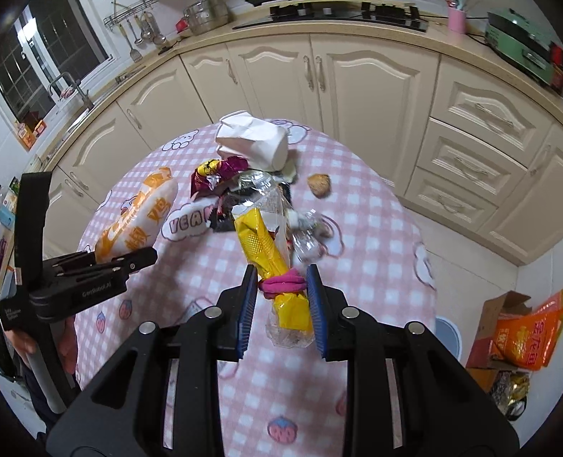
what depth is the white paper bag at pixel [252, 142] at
230 mm
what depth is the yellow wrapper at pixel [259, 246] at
116 mm
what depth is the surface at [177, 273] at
231 mm
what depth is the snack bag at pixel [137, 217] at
175 mm
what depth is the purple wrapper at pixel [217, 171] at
243 mm
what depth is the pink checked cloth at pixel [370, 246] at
197 mm
